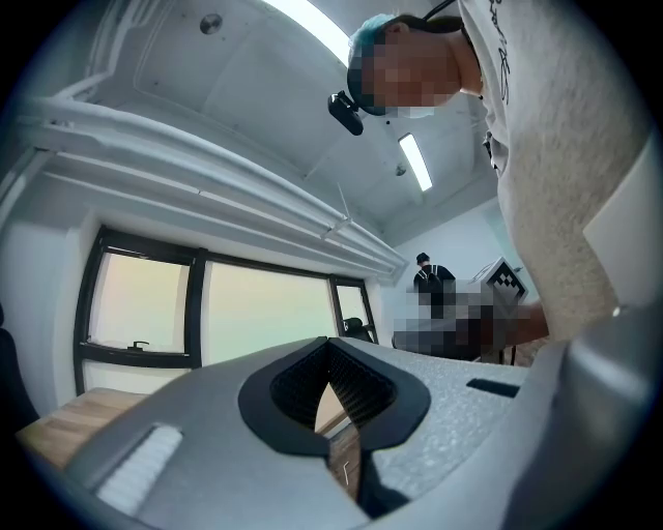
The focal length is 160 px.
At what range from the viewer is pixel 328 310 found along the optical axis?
2.105m

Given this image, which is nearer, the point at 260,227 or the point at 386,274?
the point at 260,227

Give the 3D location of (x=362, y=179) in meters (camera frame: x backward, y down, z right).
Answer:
(-2.564, -1.457, 0.582)

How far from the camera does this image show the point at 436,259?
2.903 meters

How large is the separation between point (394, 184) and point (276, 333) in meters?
3.149

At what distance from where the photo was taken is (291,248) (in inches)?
62.76

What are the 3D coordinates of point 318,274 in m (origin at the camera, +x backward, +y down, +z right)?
(-2.177, 0.185, -0.149)

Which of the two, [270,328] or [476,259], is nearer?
[270,328]

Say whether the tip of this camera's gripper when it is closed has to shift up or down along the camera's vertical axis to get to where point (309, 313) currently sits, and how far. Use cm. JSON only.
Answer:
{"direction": "down", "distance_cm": 57.5}

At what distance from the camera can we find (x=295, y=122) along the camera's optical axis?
61.13 inches

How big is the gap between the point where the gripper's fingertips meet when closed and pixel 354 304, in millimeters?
2573

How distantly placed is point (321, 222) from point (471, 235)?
121.01 inches

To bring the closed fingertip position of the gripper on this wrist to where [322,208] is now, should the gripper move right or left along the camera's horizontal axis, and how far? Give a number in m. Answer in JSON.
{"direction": "left", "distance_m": 0.064}

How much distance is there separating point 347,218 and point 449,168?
9.367 feet

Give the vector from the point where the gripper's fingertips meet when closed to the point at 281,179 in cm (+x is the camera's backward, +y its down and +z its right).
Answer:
(-89.9, -63.4, -34.6)

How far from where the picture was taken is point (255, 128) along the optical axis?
149.1 cm

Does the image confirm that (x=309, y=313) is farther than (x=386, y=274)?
No

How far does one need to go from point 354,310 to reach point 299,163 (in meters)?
2.449

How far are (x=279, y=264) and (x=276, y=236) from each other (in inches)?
14.35

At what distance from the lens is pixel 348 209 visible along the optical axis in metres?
2.959

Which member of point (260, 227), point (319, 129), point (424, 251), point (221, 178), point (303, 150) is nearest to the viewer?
point (221, 178)

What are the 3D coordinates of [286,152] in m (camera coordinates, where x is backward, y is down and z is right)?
(-1.889, -1.521, -0.594)

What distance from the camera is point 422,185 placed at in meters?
2.229

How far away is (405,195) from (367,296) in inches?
90.70

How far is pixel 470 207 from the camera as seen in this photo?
253.6cm

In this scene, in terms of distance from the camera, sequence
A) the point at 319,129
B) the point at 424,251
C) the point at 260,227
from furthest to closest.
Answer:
the point at 424,251 > the point at 319,129 > the point at 260,227

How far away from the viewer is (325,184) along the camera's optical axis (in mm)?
2546
